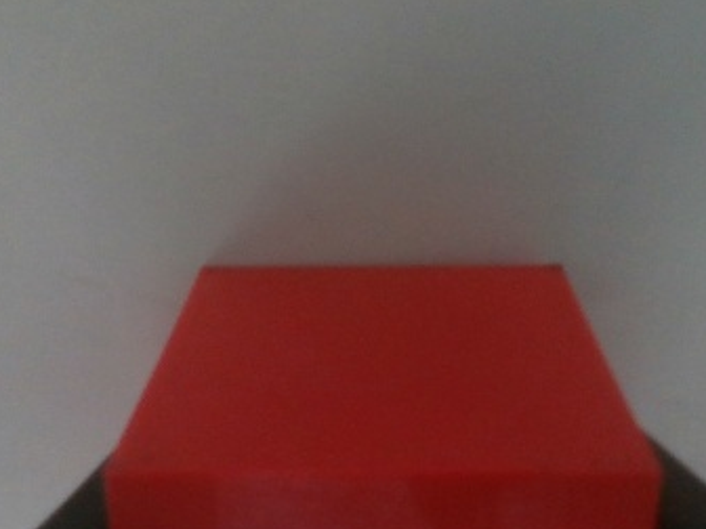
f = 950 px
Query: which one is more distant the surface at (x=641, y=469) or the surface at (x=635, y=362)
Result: The surface at (x=635, y=362), I'd say.
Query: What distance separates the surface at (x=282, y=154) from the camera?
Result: Maybe 127 mm.
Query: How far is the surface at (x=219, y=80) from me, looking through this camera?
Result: I'd say 122 mm.
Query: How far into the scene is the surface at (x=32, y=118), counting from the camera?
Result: The camera is 121 mm from the surface at (x=32, y=118).
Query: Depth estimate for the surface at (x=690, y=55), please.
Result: About 130 mm.
